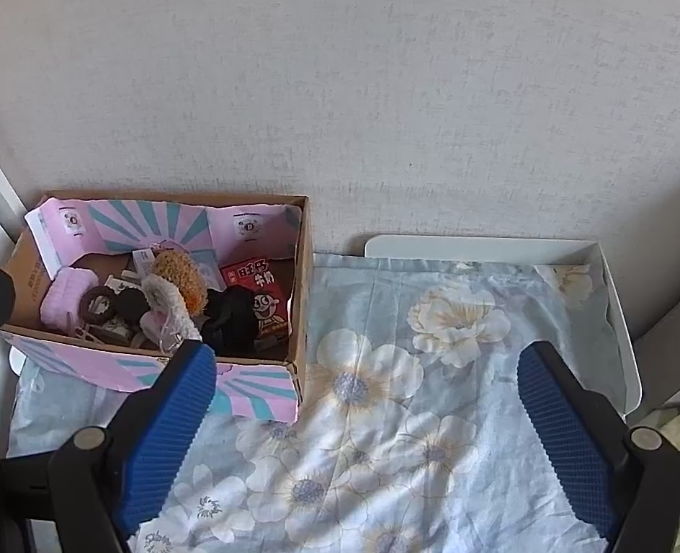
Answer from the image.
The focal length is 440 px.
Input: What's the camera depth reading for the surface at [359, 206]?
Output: 44.0 cm.
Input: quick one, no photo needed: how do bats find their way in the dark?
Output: Many bats use echolocation, making high-pitched calls and listening for the echoes.
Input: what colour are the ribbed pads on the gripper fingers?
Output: Blue
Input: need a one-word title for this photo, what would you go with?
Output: Clutter
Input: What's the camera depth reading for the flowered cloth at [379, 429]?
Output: 41.4 cm.
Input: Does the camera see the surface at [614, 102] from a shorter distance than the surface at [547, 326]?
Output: Yep.
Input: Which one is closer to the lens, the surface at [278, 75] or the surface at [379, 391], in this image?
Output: The surface at [278, 75].
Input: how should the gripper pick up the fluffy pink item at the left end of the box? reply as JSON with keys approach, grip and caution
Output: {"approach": "from above", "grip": "gentle pinch", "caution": "avoid snagging the box wall or nearby items"}
